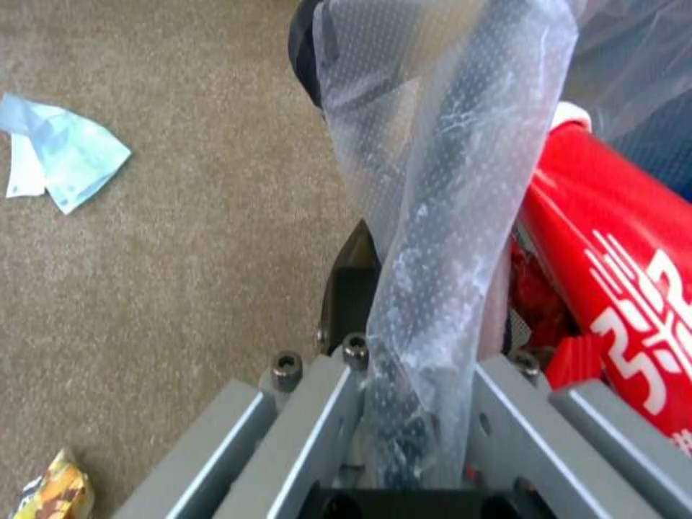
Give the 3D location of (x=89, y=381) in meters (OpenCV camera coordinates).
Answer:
(-0.259, 0.091, 0.352)

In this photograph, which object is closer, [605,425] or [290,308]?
[605,425]

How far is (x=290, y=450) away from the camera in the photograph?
2.65 inches

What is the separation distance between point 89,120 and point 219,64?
0.17 m

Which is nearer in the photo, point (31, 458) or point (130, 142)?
point (31, 458)

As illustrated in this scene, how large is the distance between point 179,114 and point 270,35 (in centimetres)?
16.7

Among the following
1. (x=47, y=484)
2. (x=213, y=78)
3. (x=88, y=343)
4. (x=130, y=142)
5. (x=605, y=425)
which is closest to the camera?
(x=605, y=425)

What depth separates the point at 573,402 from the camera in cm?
7.8

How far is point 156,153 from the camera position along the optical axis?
0.44m

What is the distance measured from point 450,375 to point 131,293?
395 mm

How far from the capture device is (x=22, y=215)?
1.279ft

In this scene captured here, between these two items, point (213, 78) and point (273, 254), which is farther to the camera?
point (213, 78)

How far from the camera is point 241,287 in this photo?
405 mm

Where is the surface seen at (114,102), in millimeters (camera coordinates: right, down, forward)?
(-299, -155, 451)

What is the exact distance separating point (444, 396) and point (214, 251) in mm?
373

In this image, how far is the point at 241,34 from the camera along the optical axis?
20.43 inches

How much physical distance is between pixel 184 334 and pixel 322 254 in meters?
0.17

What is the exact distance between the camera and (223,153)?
1.488 ft

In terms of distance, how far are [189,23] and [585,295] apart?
575 mm

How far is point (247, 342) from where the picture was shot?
38.8cm

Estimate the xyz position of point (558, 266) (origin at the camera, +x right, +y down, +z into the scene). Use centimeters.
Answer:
(6.3, 0.1, 10.3)

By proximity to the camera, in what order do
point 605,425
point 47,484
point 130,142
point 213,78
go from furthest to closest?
point 213,78 > point 130,142 > point 47,484 > point 605,425

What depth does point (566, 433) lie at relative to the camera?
0.07 meters
